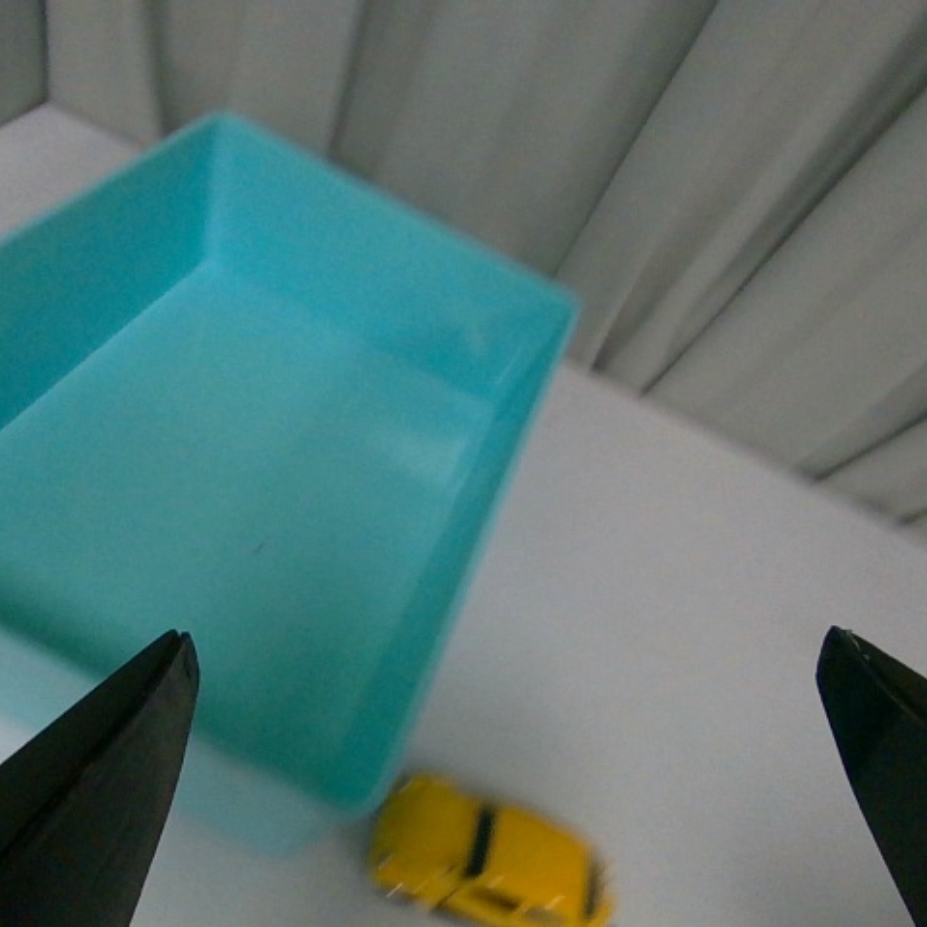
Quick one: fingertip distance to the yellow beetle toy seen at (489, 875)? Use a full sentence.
The yellow beetle toy seen at (489, 875) is located 0.223 m from the end effector's fingertips.

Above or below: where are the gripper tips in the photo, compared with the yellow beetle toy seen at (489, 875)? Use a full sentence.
The gripper tips appear above the yellow beetle toy seen at (489, 875) in the photo.

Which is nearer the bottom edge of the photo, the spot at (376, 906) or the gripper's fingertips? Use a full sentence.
The spot at (376, 906) is nearer the bottom of the photo than the gripper's fingertips.

